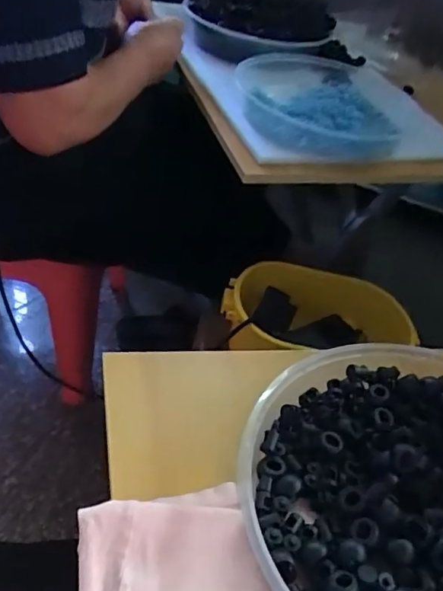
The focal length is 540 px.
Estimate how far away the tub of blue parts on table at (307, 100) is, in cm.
72.5
